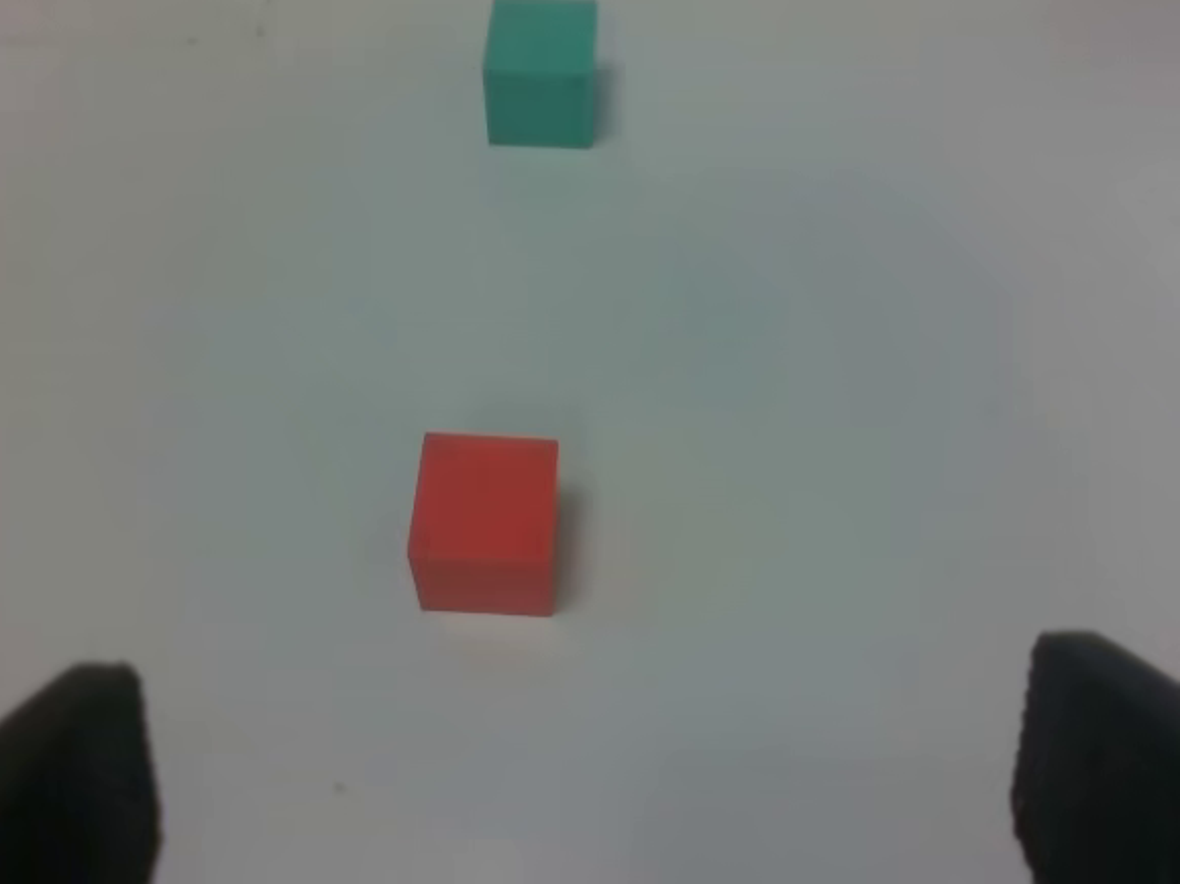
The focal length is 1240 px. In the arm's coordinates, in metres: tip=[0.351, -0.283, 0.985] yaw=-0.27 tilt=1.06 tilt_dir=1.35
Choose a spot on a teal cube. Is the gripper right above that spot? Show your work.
Teal cube: pixel (543, 72)
Spot straight below the gripper: below the picture
Gap right in the picture ≈ -0.003 m
Gap up in the picture ≈ 0.325 m
Picture right, in the arm's axes = (cos(yaw), sin(yaw)) = (cos(-0.27), sin(-0.27)) = (0.964, -0.267)
Picture up, in the arm's axes = (-sin(yaw), cos(yaw)) = (0.267, 0.964)
Move = gap right · picture right + gap up · picture up = -0.003 · (0.964, -0.267) + 0.325 · (0.267, 0.964) = (0.084, 0.314) m
New position = tip + move = (0.351, -0.283) + (0.084, 0.314) = (0.435, 0.031) m
Length of the move = √(0.084² + 0.314²) = 0.325 m
Lined up (within 0.02 m)? 0.325 ≥ 0.02, so no
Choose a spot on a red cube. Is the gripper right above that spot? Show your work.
Red cube: pixel (484, 524)
Spot straight below the gripper: below the picture
Gap right in the picture ≈ -0.023 m
Gap up in the picture ≈ 0.137 m
Picture right, in the arm's axes = (cos(yaw), sin(yaw)) = (cos(-0.27), sin(-0.27)) = (0.964, -0.267)
Picture up, in the arm's axes = (-sin(yaw), cos(yaw)) = (0.267, 0.964)
Move = gap right · picture right + gap up · picture up = -0.023 · (0.964, -0.267) + 0.137 · (0.267, 0.964) = (0.014, 0.138) m
New position = tip + move = (0.351, -0.283) + (0.014, 0.138) = (0.365, -0.145) m
Length of the move = √(0.014² + 0.138²) = 0.139 m
Lined up (within 0.02 m)? 0.139 ≥ 0.02, so no
